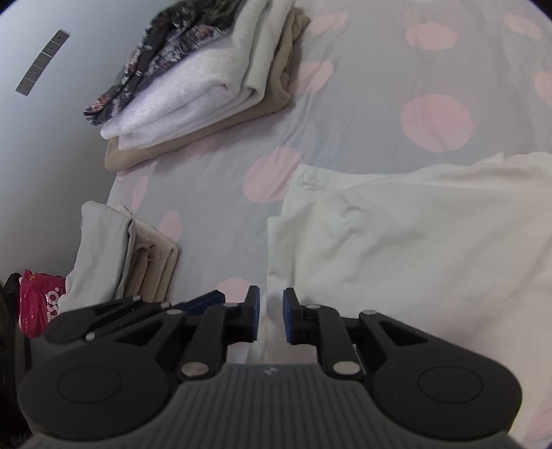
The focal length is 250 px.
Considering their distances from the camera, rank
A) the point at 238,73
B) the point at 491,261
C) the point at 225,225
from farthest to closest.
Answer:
the point at 225,225 → the point at 238,73 → the point at 491,261

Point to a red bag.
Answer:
(37,304)

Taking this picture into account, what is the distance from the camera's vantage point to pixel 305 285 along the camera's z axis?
17.6 cm

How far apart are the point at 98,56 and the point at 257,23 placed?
4.628 ft

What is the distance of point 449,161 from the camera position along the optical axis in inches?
6.87

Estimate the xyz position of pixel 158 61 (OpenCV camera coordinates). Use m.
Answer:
(-0.133, -0.208, 0.237)

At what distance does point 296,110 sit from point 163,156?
0.29 m

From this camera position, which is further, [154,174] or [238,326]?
[154,174]

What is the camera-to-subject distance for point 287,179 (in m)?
0.26

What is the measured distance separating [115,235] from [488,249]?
13.64 inches

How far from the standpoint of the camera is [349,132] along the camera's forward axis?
24.1 cm

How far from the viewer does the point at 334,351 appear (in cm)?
6.4

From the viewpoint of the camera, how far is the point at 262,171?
0.943 feet

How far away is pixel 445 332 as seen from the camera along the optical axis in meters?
0.14

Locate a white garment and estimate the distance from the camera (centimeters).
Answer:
(414,242), 14.7 centimeters

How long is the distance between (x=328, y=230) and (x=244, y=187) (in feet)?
0.49

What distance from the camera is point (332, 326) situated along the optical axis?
80 millimetres

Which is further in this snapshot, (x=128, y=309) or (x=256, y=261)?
(x=256, y=261)

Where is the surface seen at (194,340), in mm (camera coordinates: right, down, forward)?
(-23, 31, 72)
